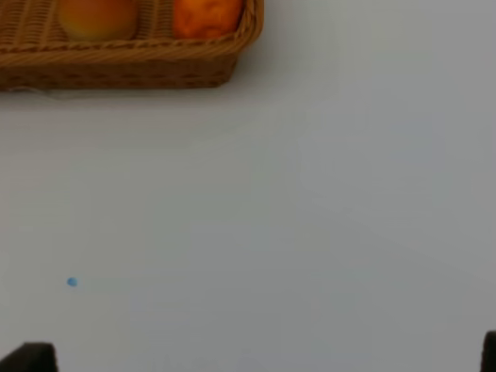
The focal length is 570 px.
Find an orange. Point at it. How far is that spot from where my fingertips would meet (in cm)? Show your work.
Where the fingertips would meet: pixel (271, 367), depth ≈ 12.0 cm
Orange: pixel (206, 12), depth ≈ 44.4 cm
Ahead = object depth − fingertip depth = 44.4 − 12.0 = 32.4 cm
Right of the fingertips ≈ -3.8 cm
Down from the fingertips ≈ -19.3 cm
Total distance = √(ahead² + right² + down²) = √(32.4² + (-3.8)² + (-19.3)²) = 37.9 cm
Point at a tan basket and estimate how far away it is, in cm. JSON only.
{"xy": [91, 71], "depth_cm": 45.6}
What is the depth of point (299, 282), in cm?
39.7
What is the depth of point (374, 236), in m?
0.41
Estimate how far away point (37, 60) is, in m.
0.42
